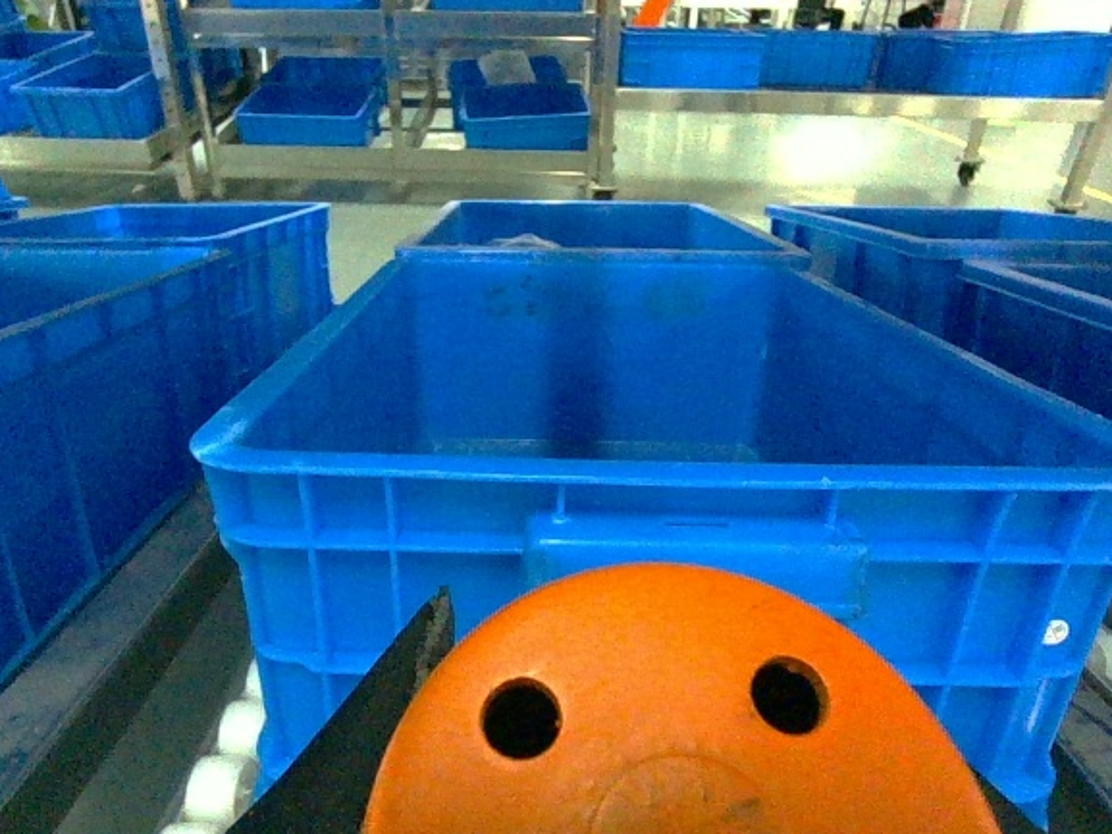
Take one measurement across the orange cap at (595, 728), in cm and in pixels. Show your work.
Physical size ≈ 4.8 cm
Opposite edges: (397, 728), (943, 728)
Apparent size = 943 - 397 = 546 px
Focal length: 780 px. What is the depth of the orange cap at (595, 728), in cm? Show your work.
Depth = focal length · physical size / apparent size = 780 · 4.8 / 546 = 6.9 cm
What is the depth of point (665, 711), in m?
0.065
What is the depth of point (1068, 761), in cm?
32.8
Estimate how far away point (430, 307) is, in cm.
63.1
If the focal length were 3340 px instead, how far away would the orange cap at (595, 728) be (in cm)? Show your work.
Depth = focal length · physical size / apparent size = 3340 · 4.8 / 546 = 29.4 cm
